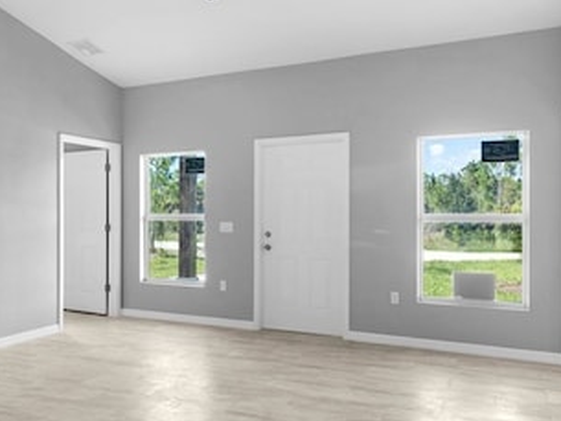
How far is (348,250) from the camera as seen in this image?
6.17 metres

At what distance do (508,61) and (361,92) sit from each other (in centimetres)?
130

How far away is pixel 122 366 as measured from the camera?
4799 mm

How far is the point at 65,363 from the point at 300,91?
11.8ft

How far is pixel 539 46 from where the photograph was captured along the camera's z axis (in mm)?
5497

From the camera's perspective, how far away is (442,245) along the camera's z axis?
19.3ft

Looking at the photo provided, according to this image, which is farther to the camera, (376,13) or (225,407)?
(376,13)

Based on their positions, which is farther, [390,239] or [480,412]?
[390,239]

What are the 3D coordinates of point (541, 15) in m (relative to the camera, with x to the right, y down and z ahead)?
(2.09, -1.58, 5.27)

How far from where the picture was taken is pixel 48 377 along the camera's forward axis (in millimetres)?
4404

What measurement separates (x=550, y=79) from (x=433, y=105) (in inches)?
37.3

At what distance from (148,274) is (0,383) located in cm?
309

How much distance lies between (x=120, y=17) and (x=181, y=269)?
3003 mm

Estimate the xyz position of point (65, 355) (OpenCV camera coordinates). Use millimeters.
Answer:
(-1935, 1307, 5123)

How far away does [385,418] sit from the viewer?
12.3ft

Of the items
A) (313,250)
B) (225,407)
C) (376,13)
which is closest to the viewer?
(225,407)

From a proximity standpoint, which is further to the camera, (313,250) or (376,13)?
(313,250)

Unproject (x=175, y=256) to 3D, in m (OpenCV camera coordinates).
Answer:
(-1.28, 0.56, 7.13)

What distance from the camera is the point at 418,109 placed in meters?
5.87

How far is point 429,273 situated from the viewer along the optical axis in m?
5.89

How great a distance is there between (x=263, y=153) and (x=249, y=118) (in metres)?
0.42

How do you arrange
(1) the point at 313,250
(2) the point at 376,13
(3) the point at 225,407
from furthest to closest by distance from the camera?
(1) the point at 313,250 → (2) the point at 376,13 → (3) the point at 225,407

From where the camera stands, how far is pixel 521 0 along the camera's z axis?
504cm
